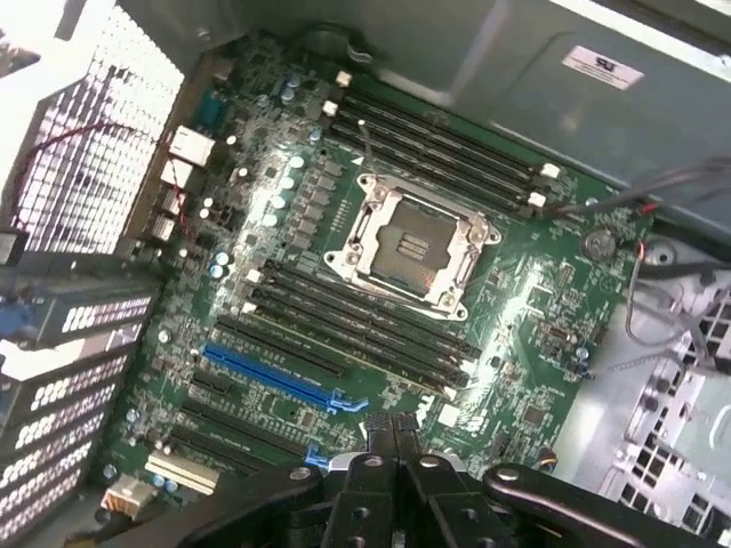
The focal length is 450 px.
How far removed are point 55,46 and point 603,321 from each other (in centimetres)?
33.0

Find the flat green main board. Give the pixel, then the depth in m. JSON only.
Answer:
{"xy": [257, 246], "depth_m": 0.299}

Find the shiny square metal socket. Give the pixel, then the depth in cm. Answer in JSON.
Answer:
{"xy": [411, 246], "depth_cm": 29.9}

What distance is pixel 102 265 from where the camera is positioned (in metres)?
0.25

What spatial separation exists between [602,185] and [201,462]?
12.99 inches

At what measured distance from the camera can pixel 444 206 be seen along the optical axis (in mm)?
298

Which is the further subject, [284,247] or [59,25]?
[284,247]

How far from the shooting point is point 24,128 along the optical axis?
5.84 inches

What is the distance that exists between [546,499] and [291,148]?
26.0 cm

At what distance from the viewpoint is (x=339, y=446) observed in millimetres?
305

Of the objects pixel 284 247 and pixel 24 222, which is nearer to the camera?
pixel 24 222

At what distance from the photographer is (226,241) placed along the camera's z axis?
299mm

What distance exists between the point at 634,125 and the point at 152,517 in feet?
1.20

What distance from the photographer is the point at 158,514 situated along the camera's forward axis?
295 mm

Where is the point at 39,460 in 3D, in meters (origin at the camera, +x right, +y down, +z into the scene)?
(-0.171, 0.095, 0.234)

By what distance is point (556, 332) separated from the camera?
11.44 inches

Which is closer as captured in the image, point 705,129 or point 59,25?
point 59,25

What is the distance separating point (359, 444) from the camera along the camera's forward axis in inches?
11.99

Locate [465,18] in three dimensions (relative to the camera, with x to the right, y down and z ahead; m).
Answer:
(0.045, -0.117, 0.200)
